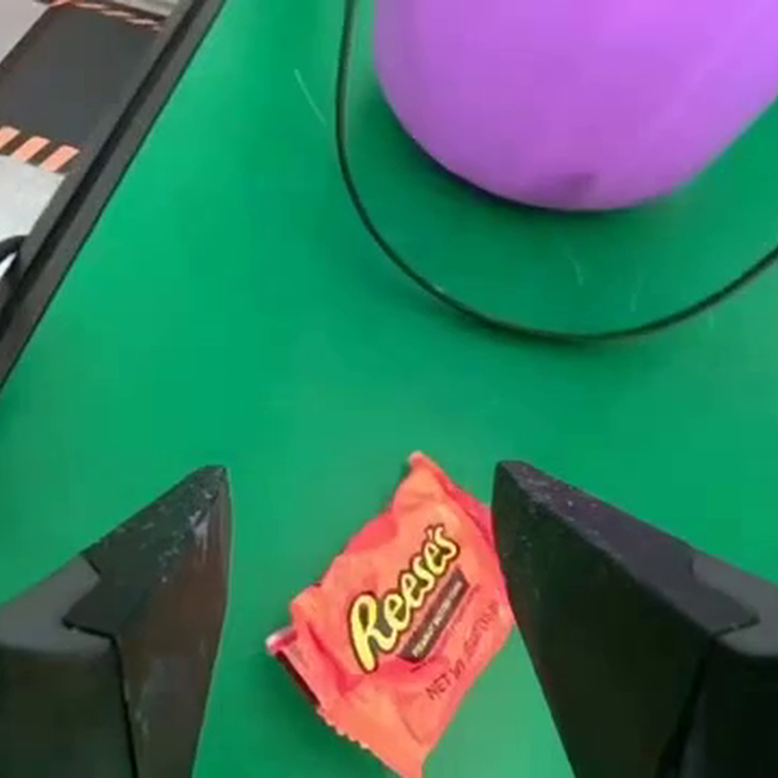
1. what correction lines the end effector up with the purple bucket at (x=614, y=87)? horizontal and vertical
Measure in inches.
right 3 inches, up 3 inches
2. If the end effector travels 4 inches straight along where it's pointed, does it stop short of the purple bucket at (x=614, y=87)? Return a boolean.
true
